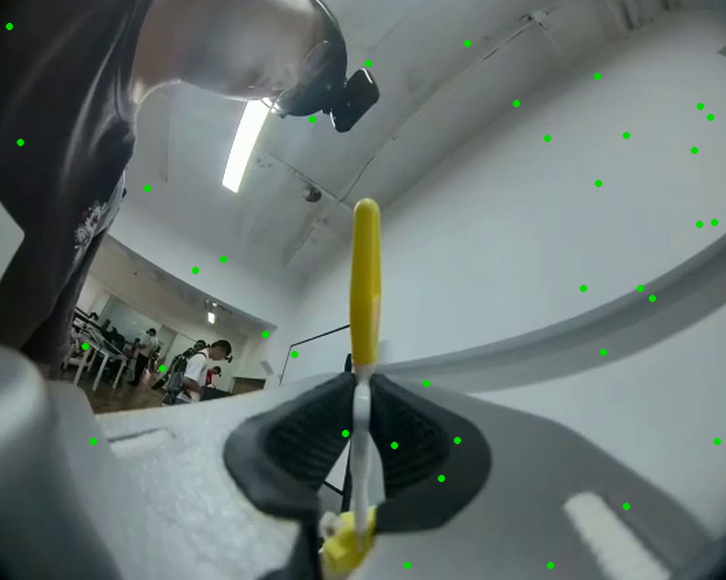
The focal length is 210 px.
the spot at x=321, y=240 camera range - 9.2 ft.
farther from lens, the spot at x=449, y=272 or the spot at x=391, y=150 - The spot at x=391, y=150.
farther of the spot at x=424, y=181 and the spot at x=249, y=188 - The spot at x=249, y=188.
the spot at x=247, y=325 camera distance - 19.0 ft.
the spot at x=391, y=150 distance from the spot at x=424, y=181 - 1.5 ft.
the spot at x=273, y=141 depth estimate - 6.1 ft.
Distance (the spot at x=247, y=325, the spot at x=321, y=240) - 14.9 ft.
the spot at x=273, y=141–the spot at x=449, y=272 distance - 7.4 ft.
